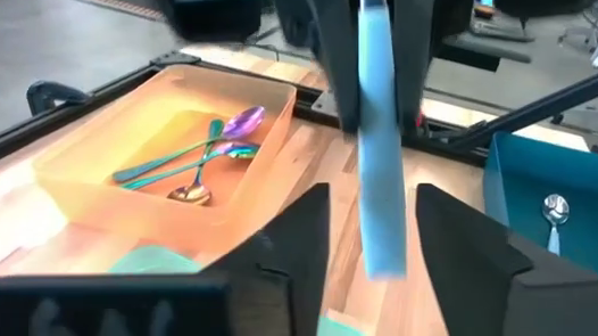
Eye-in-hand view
Q: to reach the teal-handled spoon located at (378, 155) the gripper should move how much each direction in its frame
A: right: 0.0 centimetres, up: 1.5 centimetres and back: 0.2 centimetres
Q: Do we move right or left to line up with the orange tray located at (100, 158)?
A: left
Q: remaining TCP advance to the orange tray located at (100, 158)?
A: 27.1 centimetres
